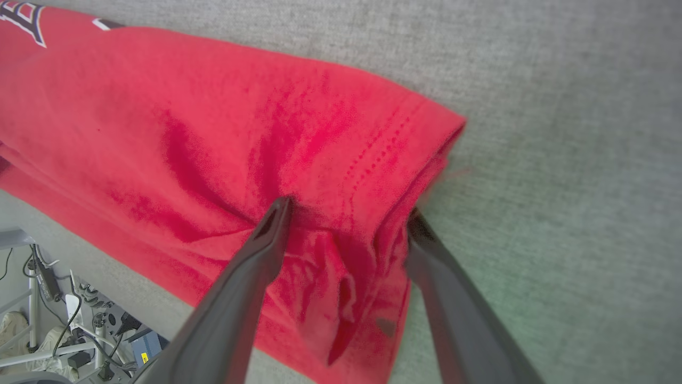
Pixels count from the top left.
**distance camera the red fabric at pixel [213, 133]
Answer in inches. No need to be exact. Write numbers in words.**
Four inches.

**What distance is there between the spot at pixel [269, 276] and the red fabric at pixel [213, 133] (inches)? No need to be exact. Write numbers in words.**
Three inches.

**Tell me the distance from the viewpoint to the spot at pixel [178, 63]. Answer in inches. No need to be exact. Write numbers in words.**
Four inches.

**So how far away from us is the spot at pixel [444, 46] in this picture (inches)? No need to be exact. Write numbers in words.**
Three inches.

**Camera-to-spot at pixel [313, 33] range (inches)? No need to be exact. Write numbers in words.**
Four inches.

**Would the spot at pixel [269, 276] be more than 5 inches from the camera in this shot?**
No.

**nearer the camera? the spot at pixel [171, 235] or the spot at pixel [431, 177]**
The spot at pixel [431, 177].

